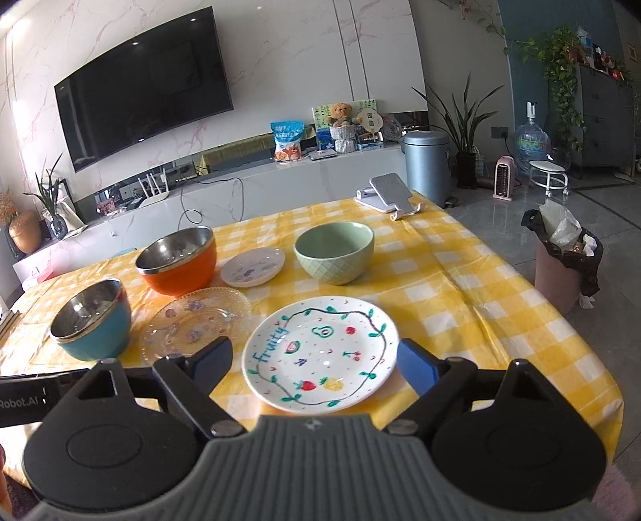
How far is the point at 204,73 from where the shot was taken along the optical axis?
4.317 feet

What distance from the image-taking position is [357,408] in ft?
0.704

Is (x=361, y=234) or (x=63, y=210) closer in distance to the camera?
(x=361, y=234)

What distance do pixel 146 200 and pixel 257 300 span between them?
5.293 ft

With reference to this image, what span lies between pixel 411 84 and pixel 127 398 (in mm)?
1987

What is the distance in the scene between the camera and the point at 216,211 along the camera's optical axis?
157.5 centimetres

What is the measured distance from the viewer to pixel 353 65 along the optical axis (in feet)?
4.785

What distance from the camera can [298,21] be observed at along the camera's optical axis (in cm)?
128.7

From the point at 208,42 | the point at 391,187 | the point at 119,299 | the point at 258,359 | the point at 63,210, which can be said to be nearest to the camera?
the point at 258,359

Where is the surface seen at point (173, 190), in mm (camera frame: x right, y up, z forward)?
(-843, 469, 1601)

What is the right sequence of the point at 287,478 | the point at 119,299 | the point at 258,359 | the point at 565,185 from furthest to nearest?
the point at 565,185 → the point at 119,299 → the point at 258,359 → the point at 287,478

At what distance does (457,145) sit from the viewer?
1597mm

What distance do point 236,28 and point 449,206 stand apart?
157.7 cm

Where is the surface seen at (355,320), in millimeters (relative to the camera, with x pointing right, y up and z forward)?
(39, -50, 295)

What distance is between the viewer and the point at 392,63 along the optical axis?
4.785 ft

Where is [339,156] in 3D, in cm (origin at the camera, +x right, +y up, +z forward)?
(13.1, 60.6, 152.7)

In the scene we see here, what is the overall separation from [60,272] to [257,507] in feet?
7.942

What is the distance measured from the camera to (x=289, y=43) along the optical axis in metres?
1.355

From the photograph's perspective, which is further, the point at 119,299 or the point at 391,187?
the point at 391,187

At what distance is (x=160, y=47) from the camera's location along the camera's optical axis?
46.71 inches

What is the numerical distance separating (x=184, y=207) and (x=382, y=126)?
4.042ft

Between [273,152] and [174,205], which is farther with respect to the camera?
[273,152]
